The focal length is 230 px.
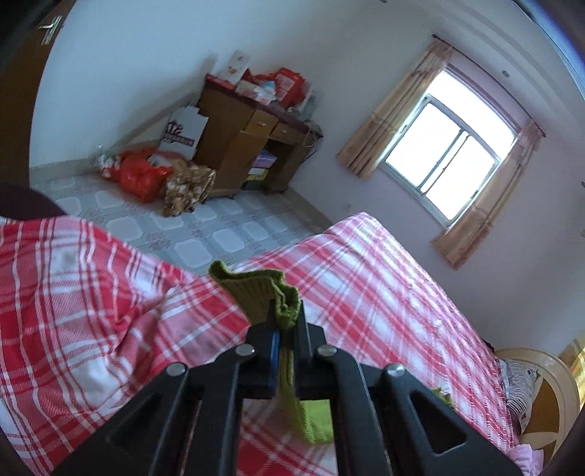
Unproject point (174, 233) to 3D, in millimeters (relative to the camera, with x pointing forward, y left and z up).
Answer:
(1117, 605, 84)

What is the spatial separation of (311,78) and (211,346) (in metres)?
2.581

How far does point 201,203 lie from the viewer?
144.3cm

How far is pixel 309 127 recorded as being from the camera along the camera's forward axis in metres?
1.755

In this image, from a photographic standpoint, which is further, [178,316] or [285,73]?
[285,73]

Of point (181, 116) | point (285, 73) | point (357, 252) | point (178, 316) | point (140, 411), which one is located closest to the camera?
point (140, 411)

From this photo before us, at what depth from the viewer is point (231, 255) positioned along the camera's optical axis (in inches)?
49.66

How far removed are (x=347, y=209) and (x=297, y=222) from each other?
20.78 inches

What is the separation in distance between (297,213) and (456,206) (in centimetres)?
163.9

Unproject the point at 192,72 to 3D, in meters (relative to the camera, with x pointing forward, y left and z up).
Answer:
(1.075, 0.638, 1.208)

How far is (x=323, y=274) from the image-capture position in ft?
1.560

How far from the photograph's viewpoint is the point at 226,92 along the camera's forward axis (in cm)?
115.9

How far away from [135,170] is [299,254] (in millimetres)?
1168

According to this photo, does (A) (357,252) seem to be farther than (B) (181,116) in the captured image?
No

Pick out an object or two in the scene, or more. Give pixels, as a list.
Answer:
- raised sleeve cuff (263,293)

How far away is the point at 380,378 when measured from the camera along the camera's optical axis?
0.066m

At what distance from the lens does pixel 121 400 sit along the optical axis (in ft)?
0.387

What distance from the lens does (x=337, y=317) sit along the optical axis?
38.2 centimetres
